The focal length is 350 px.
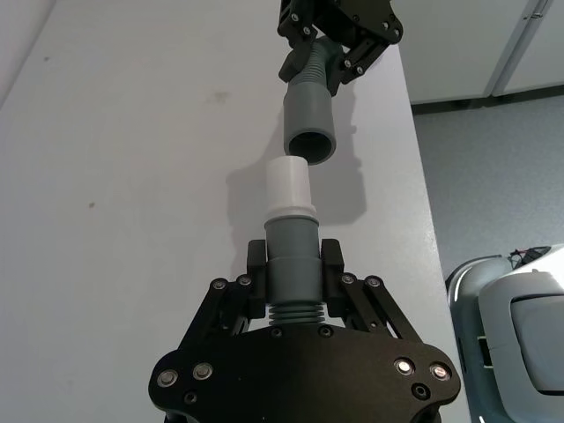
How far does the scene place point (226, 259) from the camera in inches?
11.16

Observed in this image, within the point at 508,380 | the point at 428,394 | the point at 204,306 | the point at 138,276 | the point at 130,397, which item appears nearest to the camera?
the point at 428,394

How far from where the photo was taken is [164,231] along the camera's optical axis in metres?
0.300

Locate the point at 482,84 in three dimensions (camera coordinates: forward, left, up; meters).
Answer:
(1.162, -0.681, 0.433)

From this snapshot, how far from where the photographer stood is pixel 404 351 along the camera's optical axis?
11.3cm

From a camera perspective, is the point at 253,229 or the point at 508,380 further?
the point at 508,380

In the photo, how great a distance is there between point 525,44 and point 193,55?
3.542ft

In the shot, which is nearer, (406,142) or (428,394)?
(428,394)

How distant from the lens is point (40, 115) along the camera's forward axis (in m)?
0.379

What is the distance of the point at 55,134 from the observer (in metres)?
0.364

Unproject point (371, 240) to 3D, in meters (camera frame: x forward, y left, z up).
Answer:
(0.286, -0.074, -0.023)

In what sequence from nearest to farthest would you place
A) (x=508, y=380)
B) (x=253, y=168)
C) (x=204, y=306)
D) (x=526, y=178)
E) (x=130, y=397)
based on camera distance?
(x=204, y=306)
(x=130, y=397)
(x=253, y=168)
(x=508, y=380)
(x=526, y=178)

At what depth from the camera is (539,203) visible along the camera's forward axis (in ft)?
3.534

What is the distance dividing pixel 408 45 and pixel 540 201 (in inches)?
25.19

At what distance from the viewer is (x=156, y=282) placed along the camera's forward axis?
0.275 metres

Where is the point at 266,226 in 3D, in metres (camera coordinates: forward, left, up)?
(0.170, 0.007, -0.007)

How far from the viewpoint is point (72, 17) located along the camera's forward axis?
0.469 metres

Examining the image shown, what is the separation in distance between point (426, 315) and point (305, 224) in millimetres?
148

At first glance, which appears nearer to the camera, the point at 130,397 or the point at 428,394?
the point at 428,394

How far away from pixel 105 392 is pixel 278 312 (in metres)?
0.161

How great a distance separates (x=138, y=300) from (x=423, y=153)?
3.754 ft

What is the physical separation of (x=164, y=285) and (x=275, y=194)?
15.2 centimetres

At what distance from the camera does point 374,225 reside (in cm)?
29.2
